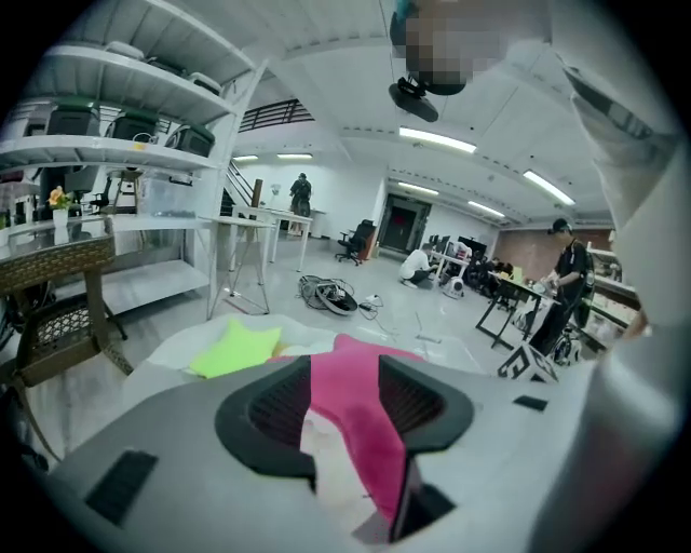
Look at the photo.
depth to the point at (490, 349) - 54.3 in
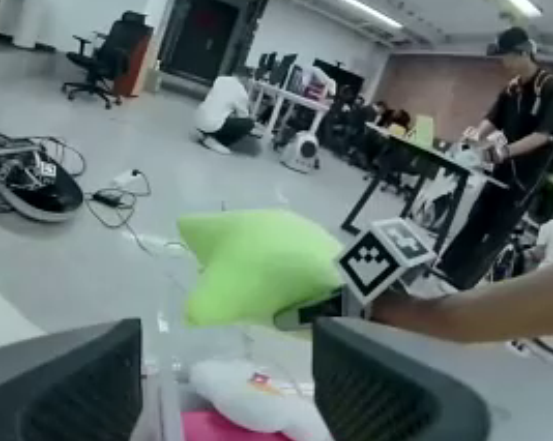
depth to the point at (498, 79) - 164.8 in
